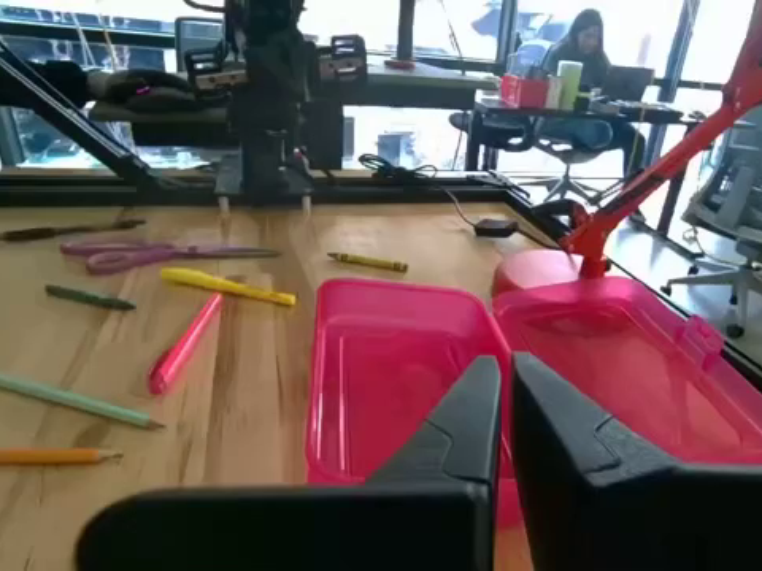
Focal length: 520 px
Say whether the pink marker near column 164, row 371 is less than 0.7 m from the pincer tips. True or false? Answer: true
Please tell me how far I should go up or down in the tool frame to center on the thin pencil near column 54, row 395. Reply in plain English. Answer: The up/down move of the end effector in its own frame that lines it up with the thin pencil near column 54, row 395 is 0.125 m down.
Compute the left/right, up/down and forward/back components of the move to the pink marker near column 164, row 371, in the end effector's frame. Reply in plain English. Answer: The hand-frame displacement from the fingertips to the pink marker near column 164, row 371 is 0.208 m left, 0.123 m down and 0.215 m forward.
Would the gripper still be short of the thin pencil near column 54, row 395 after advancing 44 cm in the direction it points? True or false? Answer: false
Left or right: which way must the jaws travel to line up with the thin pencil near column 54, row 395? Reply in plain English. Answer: To reach the thin pencil near column 54, row 395, the hand has to go left.
